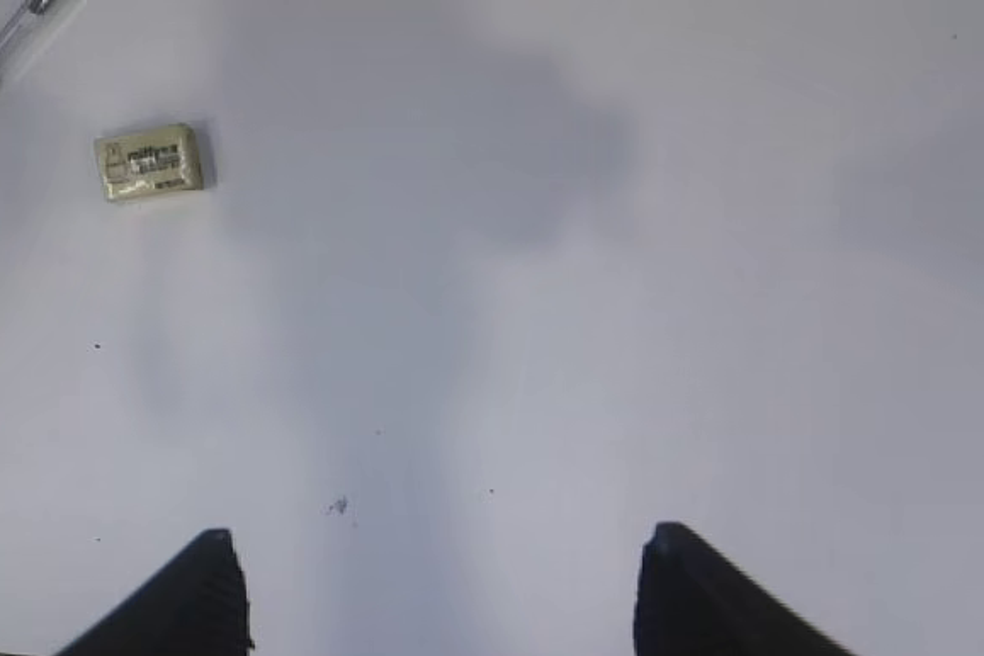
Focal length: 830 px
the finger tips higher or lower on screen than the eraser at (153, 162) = lower
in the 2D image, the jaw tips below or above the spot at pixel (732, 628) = above
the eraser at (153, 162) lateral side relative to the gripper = left
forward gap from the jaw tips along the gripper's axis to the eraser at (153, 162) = 0.195 metres
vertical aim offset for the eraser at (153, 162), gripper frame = 0.021 metres up
